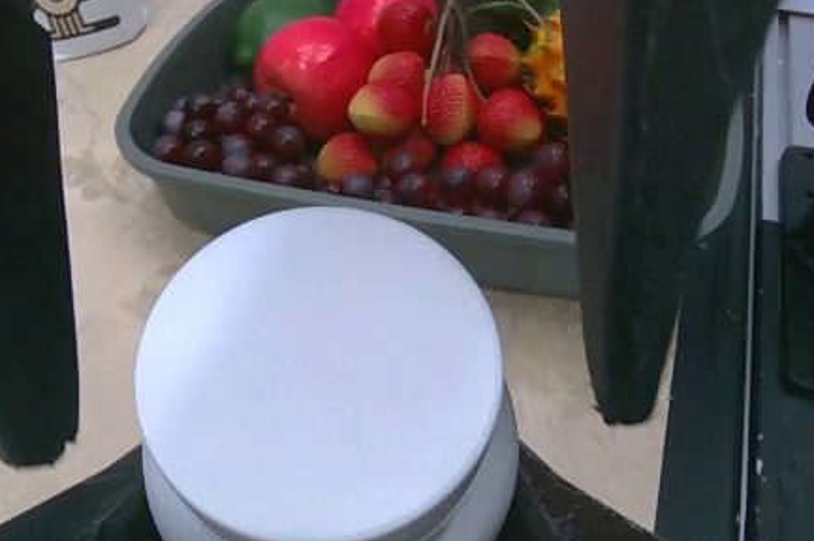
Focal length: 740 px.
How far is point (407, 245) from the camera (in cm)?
8.3
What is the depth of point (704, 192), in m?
0.071
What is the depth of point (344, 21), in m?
0.482
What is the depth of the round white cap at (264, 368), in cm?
7.6
